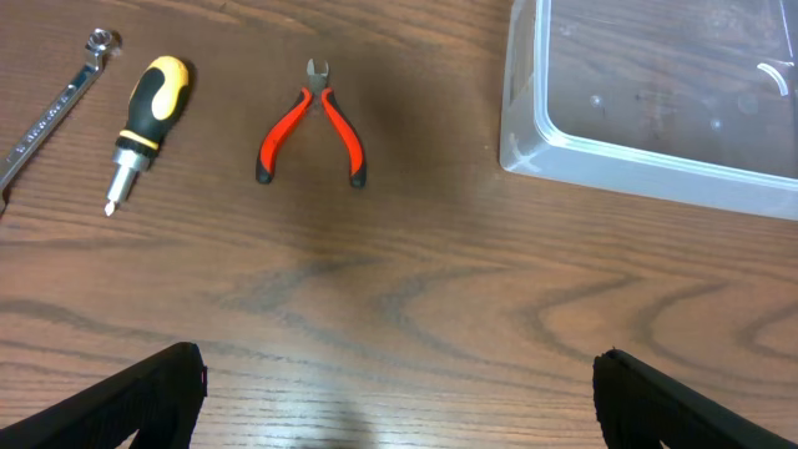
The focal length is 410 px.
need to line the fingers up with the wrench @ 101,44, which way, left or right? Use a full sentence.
For alignment with the wrench @ 101,44, the direction of travel is left.
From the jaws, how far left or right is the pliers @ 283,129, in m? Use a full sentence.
The left-right offset of the pliers @ 283,129 with respect to the end effector is 0.09 m to the left.
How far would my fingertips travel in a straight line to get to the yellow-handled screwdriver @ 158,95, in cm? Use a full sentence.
From the end effector fingertips to the yellow-handled screwdriver @ 158,95 it is 28 cm.
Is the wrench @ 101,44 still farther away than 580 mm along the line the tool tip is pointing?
no
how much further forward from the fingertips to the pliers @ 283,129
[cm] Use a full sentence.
Projected onto the approach axis, the distance from the fingertips to the pliers @ 283,129 comes to 24 cm.
